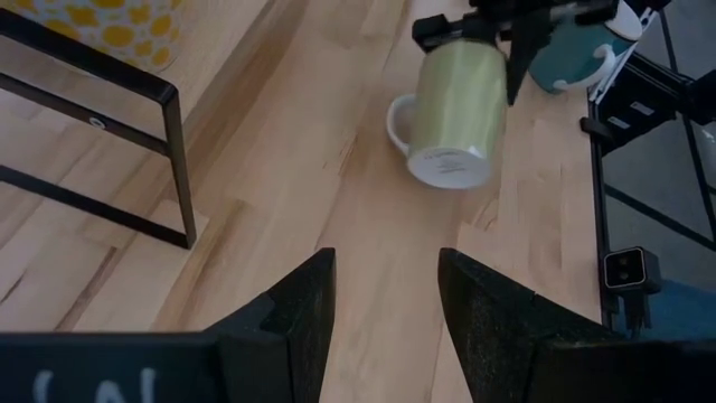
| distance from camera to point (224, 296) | 29.0 centimetres |
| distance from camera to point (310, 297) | 7.4 centimetres |
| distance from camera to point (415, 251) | 36.8 centimetres |
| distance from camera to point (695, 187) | 238.1 centimetres |
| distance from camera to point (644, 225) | 202.4 centimetres |
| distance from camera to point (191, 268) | 29.1 centimetres |
